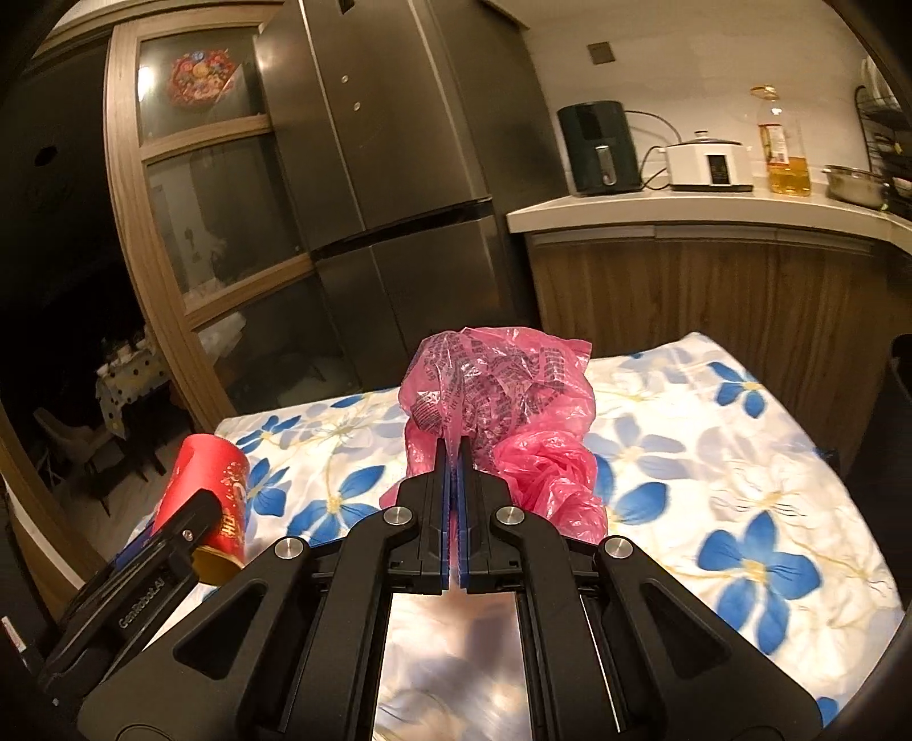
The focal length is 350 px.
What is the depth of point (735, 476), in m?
0.190
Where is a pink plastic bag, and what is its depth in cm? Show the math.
Position in the image: (483, 384)
Opposite edges: (400, 403), (593, 396)
Size in pixels = sqrt((593 - 400)^2 + (403 - 396)^2) = 193 px
True size: about 8.5 cm
Distance = focal length * true size / size in pixels = 350 * 8.5 / 193 = 15.4 cm
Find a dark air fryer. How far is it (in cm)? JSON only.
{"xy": [597, 132], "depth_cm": 79.1}
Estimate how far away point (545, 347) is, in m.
0.154
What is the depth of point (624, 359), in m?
0.395
